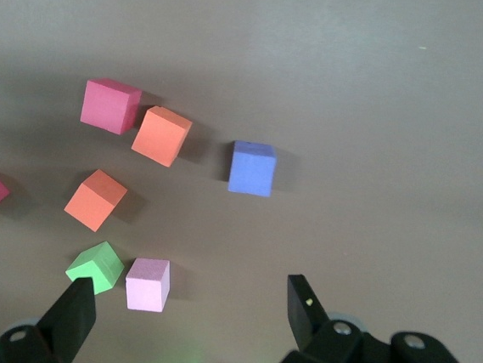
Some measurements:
If the items were listed from top to bottom as they appear in the image, would the green cube at pixel column 98, row 263 come after the orange block at pixel column 163, row 133?
Answer: yes
Would the orange block at pixel column 163, row 133 be in the half of this photo touching the neighbouring image if the neighbour went on the left?
Answer: yes
Sweeping your gaze up the frame from its lower edge, which would you notice first, the purple foam cube at pixel column 148, row 277 or the orange block at pixel column 163, row 133?
Answer: the purple foam cube
Which image half, left or right, should the arm drop a lid in so it is on the other side from the orange block at pixel column 163, row 133?
Answer: right
